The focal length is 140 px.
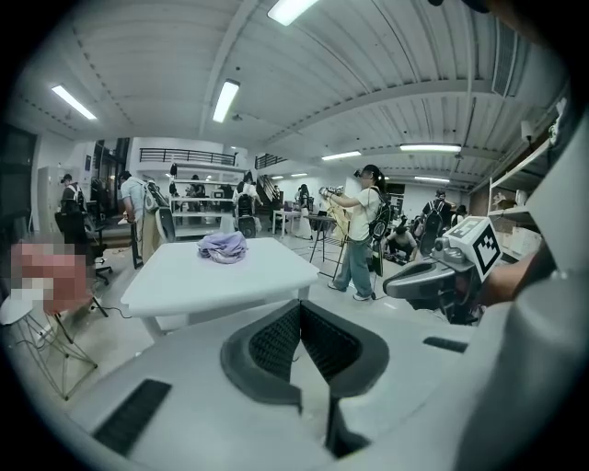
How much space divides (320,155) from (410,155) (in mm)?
2872

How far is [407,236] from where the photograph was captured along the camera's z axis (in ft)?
9.19

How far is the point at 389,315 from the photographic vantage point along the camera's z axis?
1269mm

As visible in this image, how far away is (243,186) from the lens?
90.44 inches

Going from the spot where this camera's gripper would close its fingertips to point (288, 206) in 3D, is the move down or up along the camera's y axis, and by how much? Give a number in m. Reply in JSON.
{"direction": "up", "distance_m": 0.897}

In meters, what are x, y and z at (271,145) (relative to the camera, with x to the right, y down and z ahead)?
(-0.748, -2.577, 3.662)

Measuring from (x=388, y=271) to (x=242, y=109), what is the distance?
4.27 metres

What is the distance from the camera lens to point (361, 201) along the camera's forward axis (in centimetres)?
128.5

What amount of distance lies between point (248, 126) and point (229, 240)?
350.9 centimetres

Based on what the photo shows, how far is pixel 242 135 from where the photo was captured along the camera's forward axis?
327.6 centimetres

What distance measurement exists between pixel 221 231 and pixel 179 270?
2.71 meters

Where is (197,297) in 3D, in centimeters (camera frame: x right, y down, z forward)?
(-31.4, 20.2, 35.9)

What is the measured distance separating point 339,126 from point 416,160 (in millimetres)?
2773

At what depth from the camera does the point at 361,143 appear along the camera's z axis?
3.14m

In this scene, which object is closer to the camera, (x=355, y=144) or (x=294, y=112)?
(x=294, y=112)

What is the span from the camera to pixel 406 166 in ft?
12.94

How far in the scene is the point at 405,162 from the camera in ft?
11.73

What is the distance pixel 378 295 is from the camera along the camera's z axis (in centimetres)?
165.4

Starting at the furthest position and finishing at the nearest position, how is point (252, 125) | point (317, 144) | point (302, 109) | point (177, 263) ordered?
point (317, 144) > point (252, 125) > point (302, 109) > point (177, 263)

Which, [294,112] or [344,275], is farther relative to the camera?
[294,112]

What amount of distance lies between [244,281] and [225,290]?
83 millimetres

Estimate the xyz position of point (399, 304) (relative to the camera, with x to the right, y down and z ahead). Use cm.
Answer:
(131.3, 92.2, 143.1)

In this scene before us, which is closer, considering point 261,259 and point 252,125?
point 261,259

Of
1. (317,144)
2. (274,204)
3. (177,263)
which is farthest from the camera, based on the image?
(274,204)

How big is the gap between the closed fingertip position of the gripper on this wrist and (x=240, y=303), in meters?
0.42

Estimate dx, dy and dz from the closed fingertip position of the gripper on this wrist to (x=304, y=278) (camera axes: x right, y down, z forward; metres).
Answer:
(0.021, 0.139, 0.468)

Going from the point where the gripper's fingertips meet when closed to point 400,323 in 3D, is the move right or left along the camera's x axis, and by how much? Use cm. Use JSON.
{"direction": "right", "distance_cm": 110.9}
